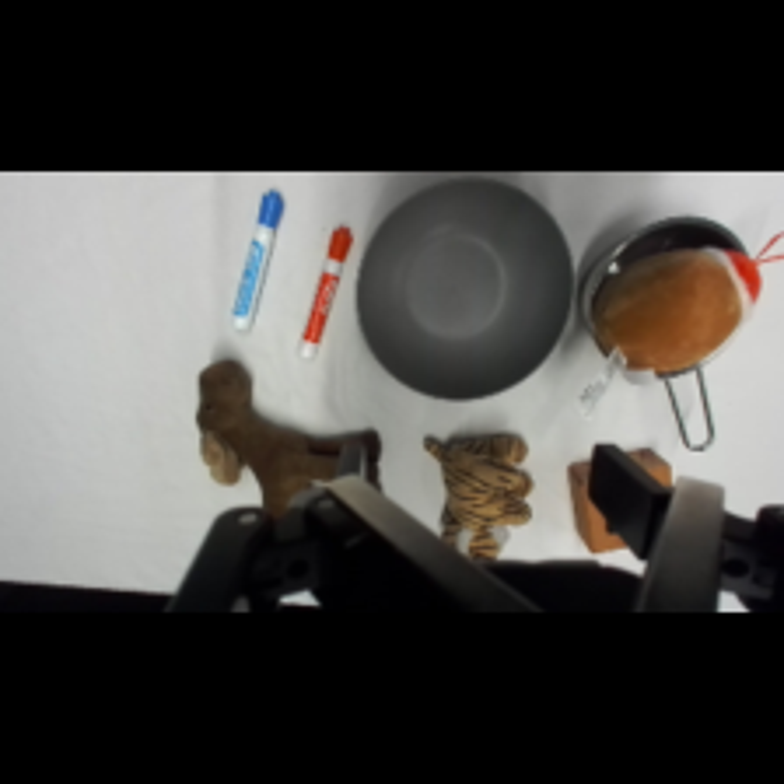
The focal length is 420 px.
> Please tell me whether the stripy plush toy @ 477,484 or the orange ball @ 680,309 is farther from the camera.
the stripy plush toy
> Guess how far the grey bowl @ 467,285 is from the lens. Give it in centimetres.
39.5cm
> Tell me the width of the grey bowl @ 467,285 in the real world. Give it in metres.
0.179m
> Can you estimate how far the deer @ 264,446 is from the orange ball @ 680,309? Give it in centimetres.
36.2cm
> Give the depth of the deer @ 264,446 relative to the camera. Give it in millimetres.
404mm
